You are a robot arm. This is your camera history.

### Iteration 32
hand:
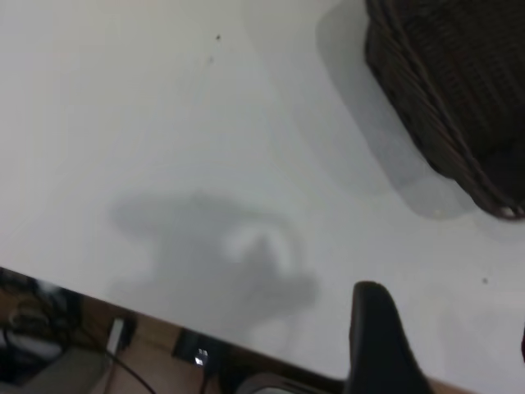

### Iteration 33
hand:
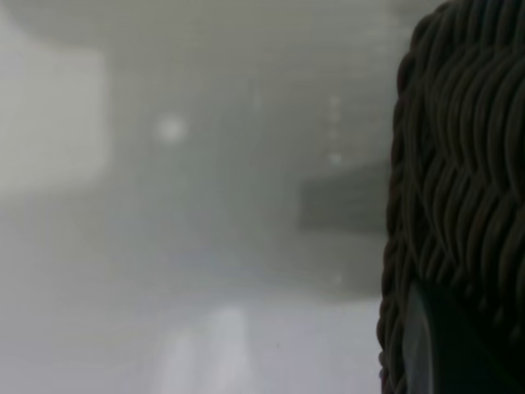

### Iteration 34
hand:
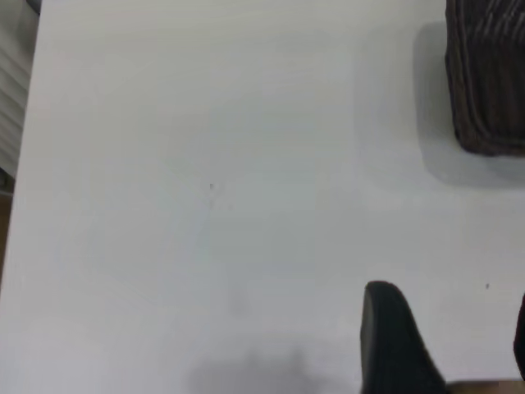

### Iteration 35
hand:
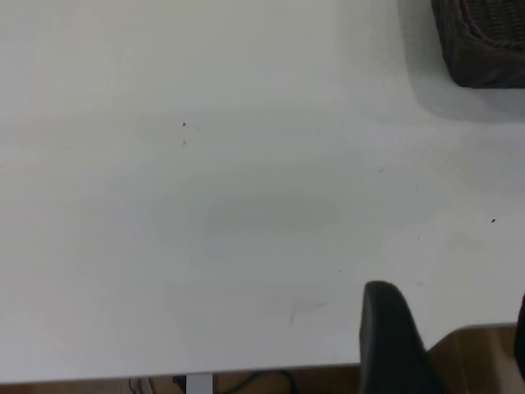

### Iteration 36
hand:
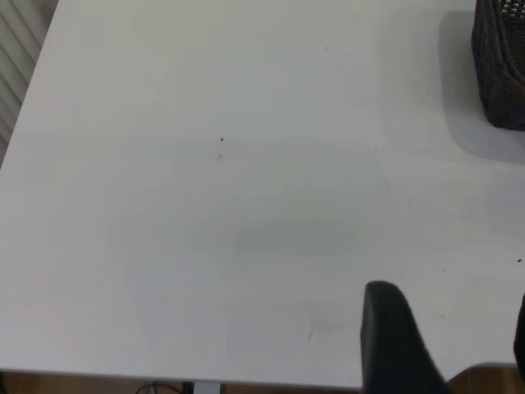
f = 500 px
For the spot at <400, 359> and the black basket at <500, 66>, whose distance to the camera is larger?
the black basket at <500, 66>

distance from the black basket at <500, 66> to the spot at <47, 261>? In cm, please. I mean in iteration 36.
approximately 43.3cm

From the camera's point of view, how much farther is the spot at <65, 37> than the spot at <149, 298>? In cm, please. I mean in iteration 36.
approximately 13.3cm

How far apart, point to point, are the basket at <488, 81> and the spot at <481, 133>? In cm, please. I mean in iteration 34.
approximately 13.5cm

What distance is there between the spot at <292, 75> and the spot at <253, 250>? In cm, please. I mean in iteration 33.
approximately 7.2cm

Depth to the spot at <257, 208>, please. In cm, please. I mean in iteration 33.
approximately 20.4cm

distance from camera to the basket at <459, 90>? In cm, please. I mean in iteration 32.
approximately 43.9cm

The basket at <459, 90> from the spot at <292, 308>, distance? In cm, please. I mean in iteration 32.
approximately 23.6cm

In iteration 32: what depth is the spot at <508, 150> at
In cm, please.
approximately 43.2cm

